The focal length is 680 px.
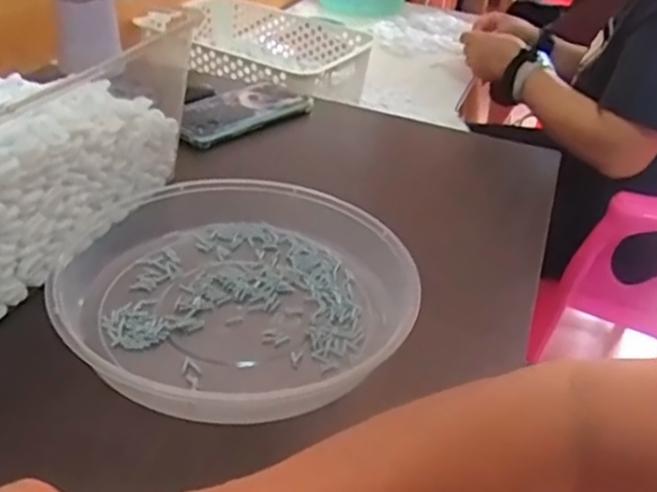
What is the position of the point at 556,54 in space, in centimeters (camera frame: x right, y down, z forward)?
(42.2, -35.5, 126.0)

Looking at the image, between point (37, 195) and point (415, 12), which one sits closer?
point (37, 195)

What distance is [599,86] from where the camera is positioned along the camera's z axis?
1053 mm

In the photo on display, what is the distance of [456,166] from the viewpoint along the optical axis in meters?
0.78

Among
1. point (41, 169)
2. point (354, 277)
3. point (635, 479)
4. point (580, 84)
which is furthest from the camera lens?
point (580, 84)

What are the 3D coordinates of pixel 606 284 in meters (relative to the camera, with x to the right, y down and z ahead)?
(0.424, 0.059, 1.037)

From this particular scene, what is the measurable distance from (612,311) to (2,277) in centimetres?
92.5

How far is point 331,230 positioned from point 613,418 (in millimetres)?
290

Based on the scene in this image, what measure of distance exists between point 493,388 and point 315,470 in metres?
0.09

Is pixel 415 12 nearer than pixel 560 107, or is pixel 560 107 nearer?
pixel 560 107

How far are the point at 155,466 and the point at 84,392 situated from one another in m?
0.06

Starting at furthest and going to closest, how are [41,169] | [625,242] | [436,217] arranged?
[625,242]
[436,217]
[41,169]

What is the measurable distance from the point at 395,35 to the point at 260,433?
3.763ft

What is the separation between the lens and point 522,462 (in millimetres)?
291

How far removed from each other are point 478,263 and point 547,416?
54.5 cm

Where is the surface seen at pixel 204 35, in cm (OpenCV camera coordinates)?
(-20.6, -35.0, 112.7)

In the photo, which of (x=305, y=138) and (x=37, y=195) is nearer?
(x=37, y=195)

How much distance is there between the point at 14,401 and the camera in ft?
1.26

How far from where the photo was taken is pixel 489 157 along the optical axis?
0.76 meters

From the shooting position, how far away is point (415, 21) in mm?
1489

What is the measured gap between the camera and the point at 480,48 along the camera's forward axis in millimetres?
1133

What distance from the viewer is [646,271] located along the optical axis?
1.01 meters

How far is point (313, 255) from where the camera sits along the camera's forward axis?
0.52 m
